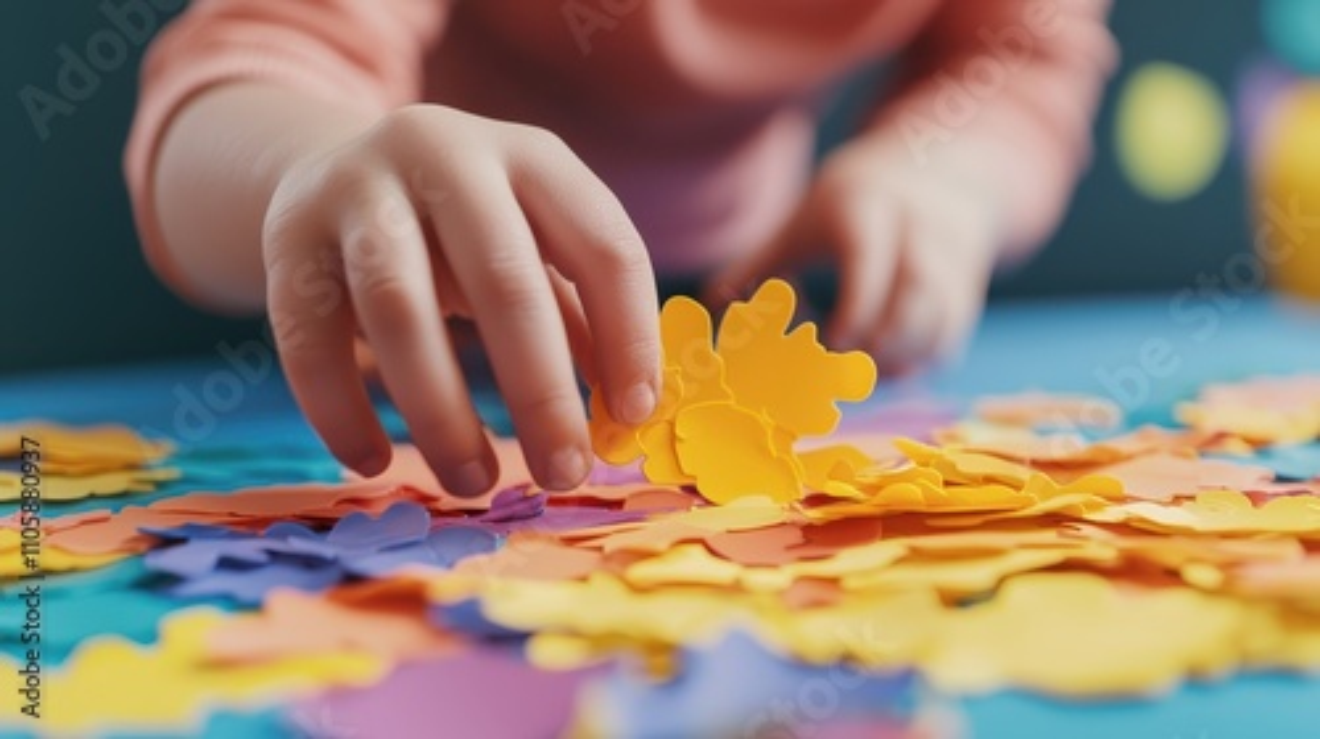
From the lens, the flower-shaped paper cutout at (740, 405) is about 0.398 meters away.
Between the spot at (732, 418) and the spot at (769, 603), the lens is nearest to the spot at (769, 603).
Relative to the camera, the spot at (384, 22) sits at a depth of 0.537 meters.
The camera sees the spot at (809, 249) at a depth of 0.589 meters.
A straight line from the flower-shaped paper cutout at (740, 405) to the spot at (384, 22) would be 0.180 meters long.
